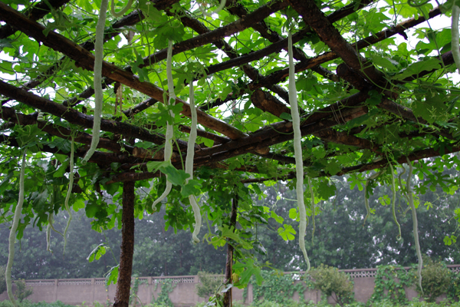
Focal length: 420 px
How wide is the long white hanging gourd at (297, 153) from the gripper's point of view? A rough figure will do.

4cm

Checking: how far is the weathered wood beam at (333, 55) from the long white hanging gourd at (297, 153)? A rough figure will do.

79cm

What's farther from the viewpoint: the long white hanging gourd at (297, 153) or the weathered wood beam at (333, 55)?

the weathered wood beam

